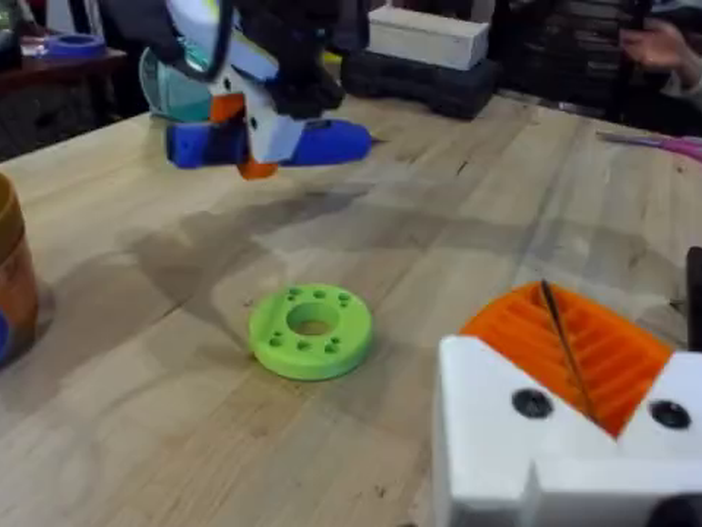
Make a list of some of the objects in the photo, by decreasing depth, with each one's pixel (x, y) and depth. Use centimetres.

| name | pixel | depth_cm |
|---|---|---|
| blue tape roll | [73, 46] | 115.8 |
| black case | [449, 92] | 81.9 |
| white box | [457, 44] | 81.4 |
| green round plastic disc | [313, 331] | 39.6 |

